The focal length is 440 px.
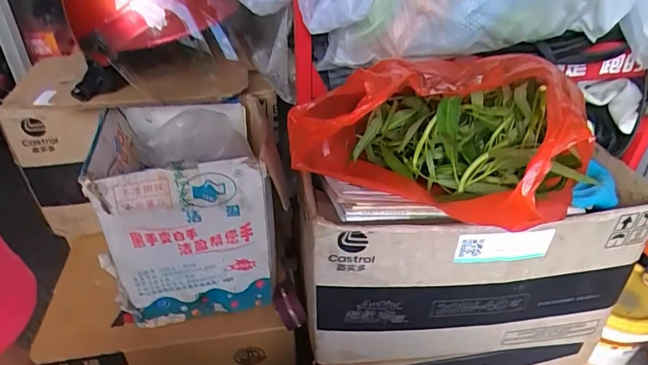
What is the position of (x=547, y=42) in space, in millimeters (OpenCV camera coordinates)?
(321, -201, 634)

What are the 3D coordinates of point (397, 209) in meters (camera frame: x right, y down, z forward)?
(0.077, 0.028, 0.462)

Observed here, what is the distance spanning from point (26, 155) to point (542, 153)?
2.445ft

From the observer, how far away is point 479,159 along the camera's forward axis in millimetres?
452

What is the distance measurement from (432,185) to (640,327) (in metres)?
0.543

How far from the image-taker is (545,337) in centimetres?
59.4

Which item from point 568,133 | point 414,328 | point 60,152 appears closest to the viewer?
point 568,133

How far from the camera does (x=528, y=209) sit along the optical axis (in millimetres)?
314

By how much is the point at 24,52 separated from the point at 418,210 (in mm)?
815

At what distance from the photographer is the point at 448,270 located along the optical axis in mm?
491

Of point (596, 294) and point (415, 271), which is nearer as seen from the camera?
point (415, 271)

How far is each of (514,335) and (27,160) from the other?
0.773 metres

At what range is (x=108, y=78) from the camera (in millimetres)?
662

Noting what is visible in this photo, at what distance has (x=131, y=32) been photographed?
2.063 ft

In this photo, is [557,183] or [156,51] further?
[156,51]

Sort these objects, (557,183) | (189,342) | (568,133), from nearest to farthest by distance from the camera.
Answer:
1. (568,133)
2. (557,183)
3. (189,342)

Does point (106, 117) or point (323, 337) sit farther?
point (106, 117)

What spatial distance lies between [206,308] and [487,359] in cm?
39.4

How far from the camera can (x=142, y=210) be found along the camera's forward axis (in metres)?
0.514

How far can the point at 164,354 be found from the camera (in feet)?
1.988

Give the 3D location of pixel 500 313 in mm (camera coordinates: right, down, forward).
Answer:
(218, 162, 547)

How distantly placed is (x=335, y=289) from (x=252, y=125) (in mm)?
305

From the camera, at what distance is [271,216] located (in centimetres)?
60.0
